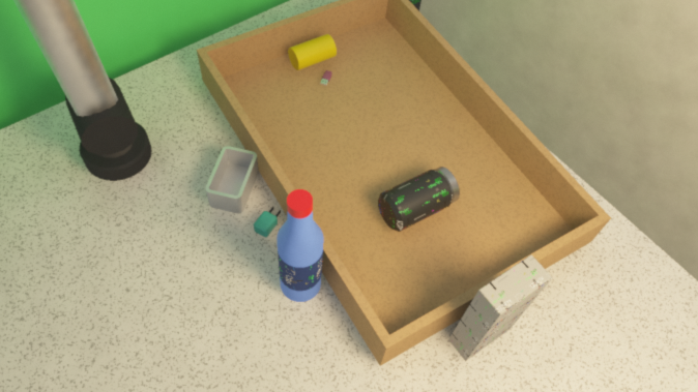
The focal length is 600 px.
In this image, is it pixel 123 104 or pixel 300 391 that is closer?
pixel 300 391

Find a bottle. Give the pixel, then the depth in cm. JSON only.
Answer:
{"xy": [299, 249], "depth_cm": 74.3}

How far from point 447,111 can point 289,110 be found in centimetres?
28.4

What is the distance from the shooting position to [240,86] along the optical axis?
1081mm

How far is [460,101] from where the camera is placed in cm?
109.3

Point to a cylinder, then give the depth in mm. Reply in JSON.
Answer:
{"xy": [312, 52], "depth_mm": 1086}

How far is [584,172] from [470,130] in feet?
1.51

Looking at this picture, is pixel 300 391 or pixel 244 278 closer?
pixel 300 391

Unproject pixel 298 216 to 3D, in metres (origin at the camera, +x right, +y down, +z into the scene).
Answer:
(-0.058, 0.024, 0.694)

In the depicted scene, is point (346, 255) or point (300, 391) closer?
point (300, 391)

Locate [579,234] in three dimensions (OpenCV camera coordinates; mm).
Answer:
(335, 56, 874)

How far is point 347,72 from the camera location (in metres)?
1.12

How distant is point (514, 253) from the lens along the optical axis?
3.058 feet

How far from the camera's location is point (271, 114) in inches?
41.38

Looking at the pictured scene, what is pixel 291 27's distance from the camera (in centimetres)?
108.5

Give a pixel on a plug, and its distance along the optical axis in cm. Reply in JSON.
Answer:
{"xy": [266, 222], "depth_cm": 91.0}

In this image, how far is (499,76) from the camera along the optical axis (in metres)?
1.45

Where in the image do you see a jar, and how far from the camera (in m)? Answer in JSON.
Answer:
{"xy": [418, 198], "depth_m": 0.901}

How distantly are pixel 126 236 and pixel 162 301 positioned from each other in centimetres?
12.5

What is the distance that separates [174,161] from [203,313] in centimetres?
27.4

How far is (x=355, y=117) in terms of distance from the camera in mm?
1060
